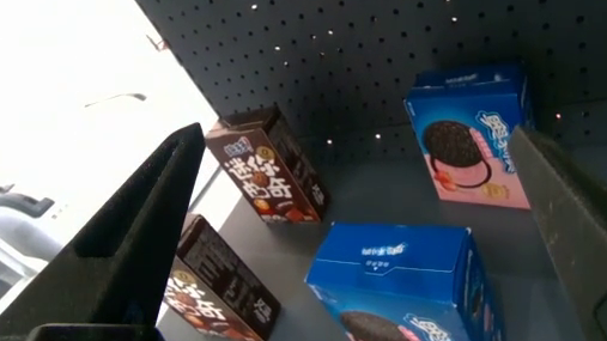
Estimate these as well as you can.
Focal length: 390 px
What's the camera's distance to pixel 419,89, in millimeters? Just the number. 343
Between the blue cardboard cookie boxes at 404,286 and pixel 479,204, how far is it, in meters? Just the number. 0.22
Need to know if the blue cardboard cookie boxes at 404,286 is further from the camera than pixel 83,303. Yep.
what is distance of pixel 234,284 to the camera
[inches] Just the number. 15
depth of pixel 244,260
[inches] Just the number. 20
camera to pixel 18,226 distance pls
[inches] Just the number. 67
